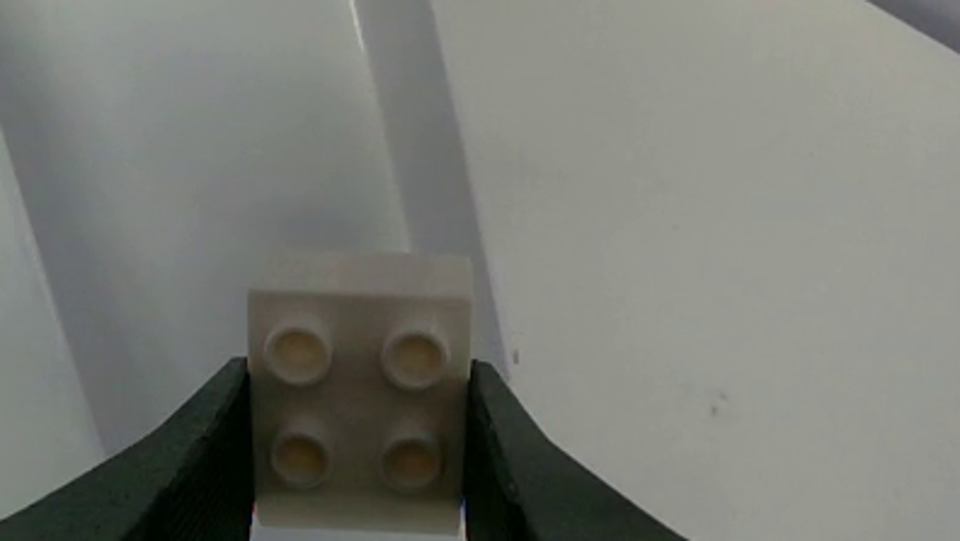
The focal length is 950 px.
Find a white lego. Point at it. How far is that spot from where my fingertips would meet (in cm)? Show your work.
Where the fingertips would meet: pixel (361, 376), depth ≈ 14.9 cm
White lego: pixel (357, 336), depth ≈ 13.3 cm
Ahead = object depth − fingertip depth = 13.3 − 14.9 = -1.6 cm
Right of the fingertips ≈ 0.0 cm
Down from the fingertips ≈ -0.8 cm
Straight-line distance = √(ahead² + right² + down²) = √((-1.6)² + 0.0² + (-0.8)²) = 1.8 cm
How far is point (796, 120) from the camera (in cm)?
30.5
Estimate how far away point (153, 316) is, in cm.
22.5
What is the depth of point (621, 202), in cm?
28.2
